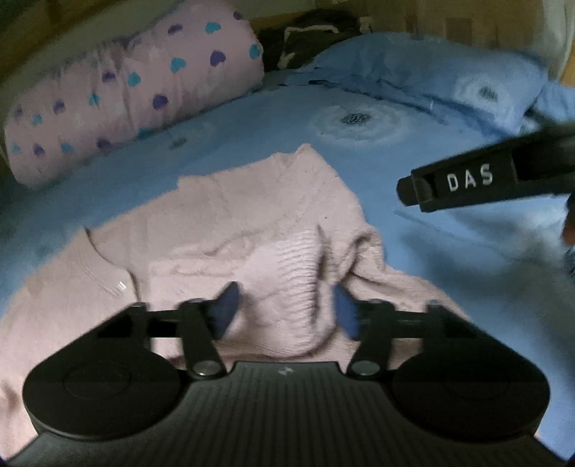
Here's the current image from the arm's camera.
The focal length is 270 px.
Question: Does the gap between the lens and the point at (436, 156) exceed 50 cm? (Y/N)
Answer: N.

Question: Is the pink knitted cardigan at (234, 215) further away from the camera than the blue bedsheet at (449, 269)? (Y/N)
Answer: Y.

Question: Work out whether the ribbed cuff at (287, 283) or the point at (370, 109) is the more distant one.
Answer: The point at (370, 109) is further away.

Question: Using depth, how far is the ribbed cuff at (287, 283) from the blue bedsheet at (449, 269)? Round it.
Answer: It's about 12 cm.

Question: How far into the scene is the point at (340, 272), counting from the camera? Round it.
Answer: It's 16 cm away.

Question: Let me know the depth of the point at (449, 347). Round it.
Answer: Close to 6 cm.

